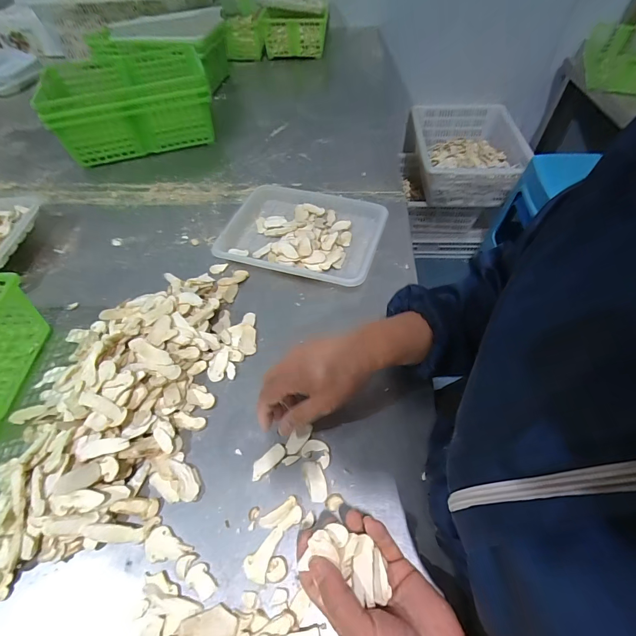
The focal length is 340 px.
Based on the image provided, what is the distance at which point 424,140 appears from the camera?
1.659m

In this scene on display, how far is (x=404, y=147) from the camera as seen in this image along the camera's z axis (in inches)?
64.75

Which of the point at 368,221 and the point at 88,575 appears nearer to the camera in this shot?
the point at 88,575

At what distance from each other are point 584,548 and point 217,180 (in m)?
0.807

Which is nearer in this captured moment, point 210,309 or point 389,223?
point 210,309

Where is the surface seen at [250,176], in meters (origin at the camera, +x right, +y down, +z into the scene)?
(-0.148, -0.314, 0.761)

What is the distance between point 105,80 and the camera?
0.870 m

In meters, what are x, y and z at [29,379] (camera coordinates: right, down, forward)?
(-0.401, 0.085, 0.478)

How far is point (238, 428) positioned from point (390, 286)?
30.8cm

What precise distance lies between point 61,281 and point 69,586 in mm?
462

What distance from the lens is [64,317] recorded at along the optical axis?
0.545 m

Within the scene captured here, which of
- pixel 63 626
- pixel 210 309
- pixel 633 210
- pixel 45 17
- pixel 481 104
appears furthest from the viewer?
pixel 481 104

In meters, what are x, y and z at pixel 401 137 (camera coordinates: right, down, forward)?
(0.389, -0.841, 1.600)

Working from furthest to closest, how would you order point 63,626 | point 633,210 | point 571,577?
point 63,626 → point 633,210 → point 571,577

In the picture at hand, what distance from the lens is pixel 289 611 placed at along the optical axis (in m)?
0.313

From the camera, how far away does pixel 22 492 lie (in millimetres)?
349

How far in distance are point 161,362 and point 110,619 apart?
0.820 ft

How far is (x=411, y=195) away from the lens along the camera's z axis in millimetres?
1616

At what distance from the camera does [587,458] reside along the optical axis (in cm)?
16.9

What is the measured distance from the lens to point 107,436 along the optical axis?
0.382 m

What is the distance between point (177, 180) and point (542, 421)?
81.2 cm

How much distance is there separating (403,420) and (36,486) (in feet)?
1.299

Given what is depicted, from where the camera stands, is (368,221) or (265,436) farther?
(368,221)
